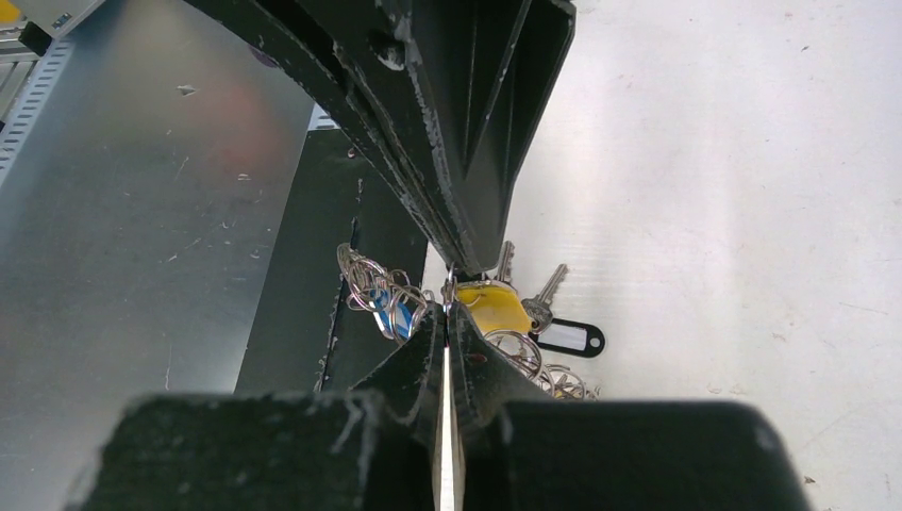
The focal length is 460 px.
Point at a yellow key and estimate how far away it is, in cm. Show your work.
Location: (489, 298)
Edges: (494, 281), (494, 329)
Apparent size = 329 - 281 = 48 px
Physical size ≈ 1.8 cm
Depth = focal length · physical size / apparent size = 460 · 1.8 / 48 = 17.2 cm
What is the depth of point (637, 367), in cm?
28.5
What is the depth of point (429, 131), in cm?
11.4
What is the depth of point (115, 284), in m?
0.389
